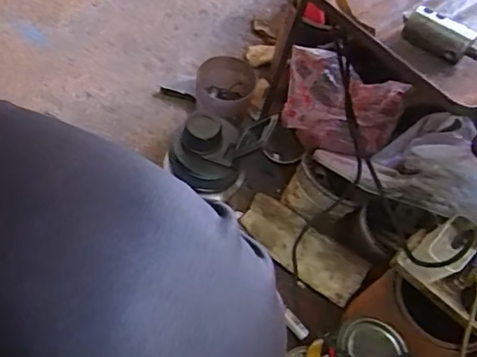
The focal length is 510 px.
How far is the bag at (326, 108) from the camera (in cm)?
62.7
